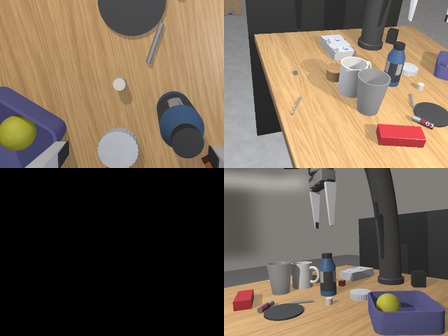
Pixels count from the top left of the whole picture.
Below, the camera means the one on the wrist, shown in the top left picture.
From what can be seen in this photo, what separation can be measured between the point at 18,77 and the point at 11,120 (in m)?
0.064

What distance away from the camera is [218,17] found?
31.1 centimetres

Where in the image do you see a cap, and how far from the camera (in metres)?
(119, 83), 0.328 metres

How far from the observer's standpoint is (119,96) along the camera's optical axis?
1.144ft

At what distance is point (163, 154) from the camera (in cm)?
35.6

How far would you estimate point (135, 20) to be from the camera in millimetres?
323

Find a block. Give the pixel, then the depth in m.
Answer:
[208, 164], 0.331 m

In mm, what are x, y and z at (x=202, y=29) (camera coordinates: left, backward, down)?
(-122, -316, -74)

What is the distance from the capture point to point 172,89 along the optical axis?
336 mm

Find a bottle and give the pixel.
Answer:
[180,125]

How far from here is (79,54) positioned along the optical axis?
1.134 ft

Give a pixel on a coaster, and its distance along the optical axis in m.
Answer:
(131,5), 0.320 m

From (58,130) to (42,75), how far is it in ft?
0.268

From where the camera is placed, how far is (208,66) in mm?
324

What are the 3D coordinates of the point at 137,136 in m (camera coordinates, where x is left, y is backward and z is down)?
(-0.037, -0.356, 0.077)

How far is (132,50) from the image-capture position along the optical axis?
33.4 centimetres
